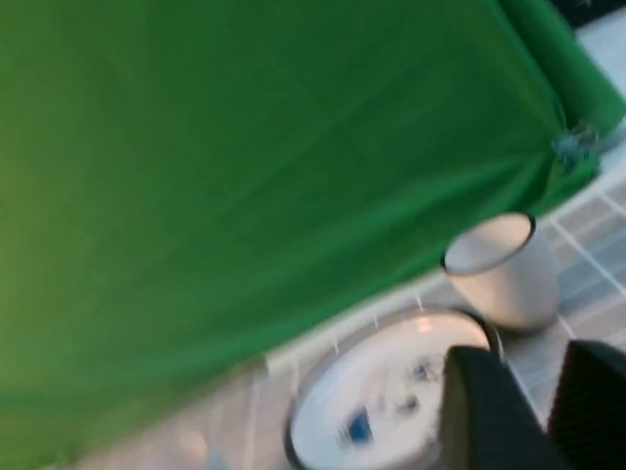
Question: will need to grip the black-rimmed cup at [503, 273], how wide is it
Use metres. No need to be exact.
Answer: 0.07 m

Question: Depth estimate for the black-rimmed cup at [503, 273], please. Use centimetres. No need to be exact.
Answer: 48 cm

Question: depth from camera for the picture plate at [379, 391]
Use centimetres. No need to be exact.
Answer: 54 cm

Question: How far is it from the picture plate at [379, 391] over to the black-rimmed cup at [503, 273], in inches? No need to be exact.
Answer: 6 in

